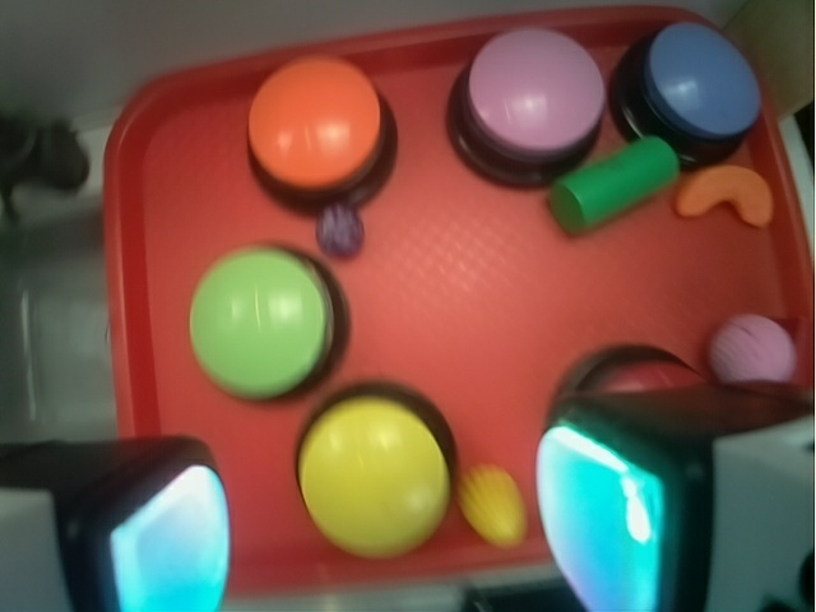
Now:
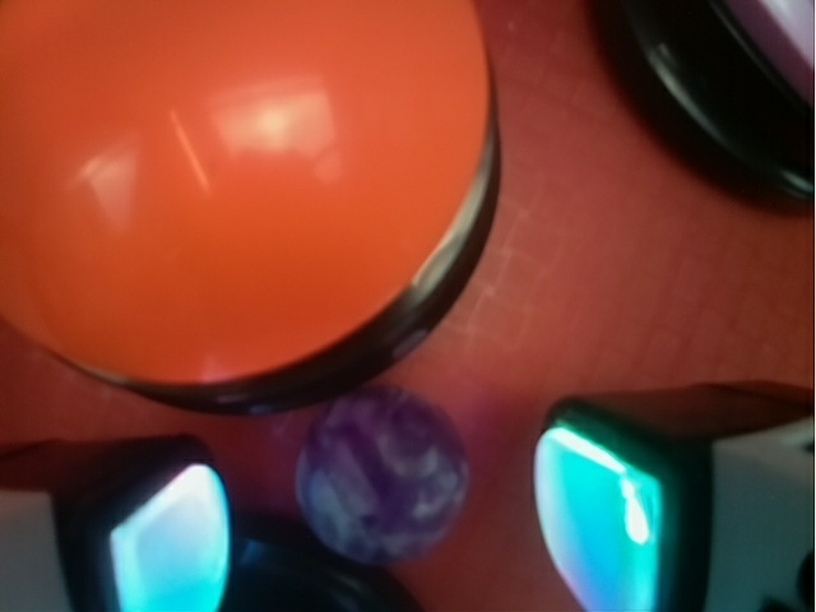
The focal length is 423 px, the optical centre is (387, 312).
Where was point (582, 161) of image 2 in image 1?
[433, 157]
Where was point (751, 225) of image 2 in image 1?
[496, 190]
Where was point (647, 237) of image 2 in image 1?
[451, 186]
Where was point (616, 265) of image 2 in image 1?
[437, 193]
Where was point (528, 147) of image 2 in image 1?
[415, 149]
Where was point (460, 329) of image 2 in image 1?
[378, 202]
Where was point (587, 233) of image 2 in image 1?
[429, 181]
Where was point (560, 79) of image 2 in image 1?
[433, 129]
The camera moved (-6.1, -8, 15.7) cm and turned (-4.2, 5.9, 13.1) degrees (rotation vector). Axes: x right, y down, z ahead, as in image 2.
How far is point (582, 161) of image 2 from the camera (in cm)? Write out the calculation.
In image 1: (433, 157)
Lens distortion: small
With the camera's turn undone = (433, 157) rotated by (4.2, -5.9, -13.1) degrees = (349, 120)
Parallax in x = 349 - 582 = -233 px
Pixels from centre = 349 - 387 = -38 px
Depth = (focal length * move right - pixels from centre * move ahead) / parallax = (423 * (-6.1) - (-38) * 15.7) / (-233) = (-2580.3 - (-596.6)) / (-233) = -1983.7 / (-233) = 8.5 cm
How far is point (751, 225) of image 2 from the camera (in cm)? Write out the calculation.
In image 1: (496, 190)
Lens distortion: too large to triangulate
Depth ≈ 8.6 cm
